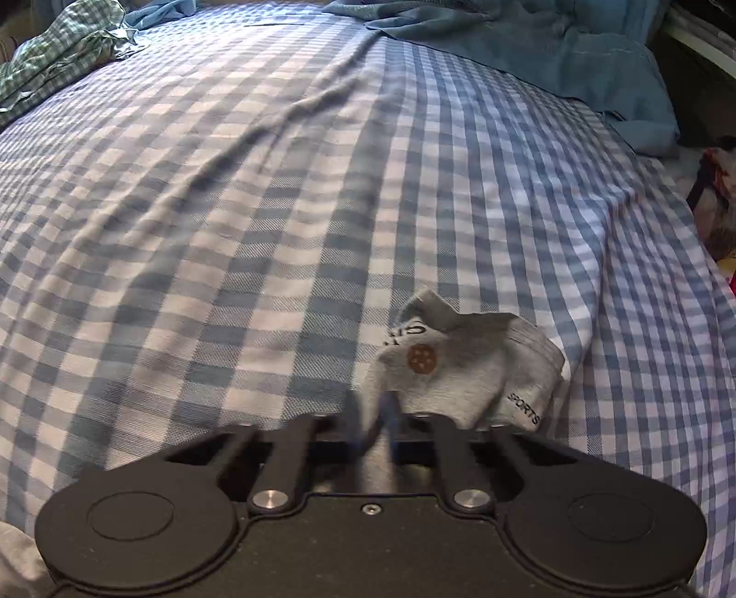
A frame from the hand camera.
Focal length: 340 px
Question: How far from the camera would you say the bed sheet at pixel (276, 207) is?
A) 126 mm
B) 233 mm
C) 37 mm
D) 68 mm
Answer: B) 233 mm

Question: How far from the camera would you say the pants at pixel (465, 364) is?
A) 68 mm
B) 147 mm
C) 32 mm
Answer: B) 147 mm

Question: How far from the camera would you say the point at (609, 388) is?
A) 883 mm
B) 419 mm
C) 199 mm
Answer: C) 199 mm

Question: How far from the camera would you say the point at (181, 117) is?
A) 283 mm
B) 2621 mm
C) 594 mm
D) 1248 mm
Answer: A) 283 mm

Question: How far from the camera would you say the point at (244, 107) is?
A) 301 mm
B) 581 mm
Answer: A) 301 mm

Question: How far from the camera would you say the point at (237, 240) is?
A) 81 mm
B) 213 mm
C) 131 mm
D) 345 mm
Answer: B) 213 mm

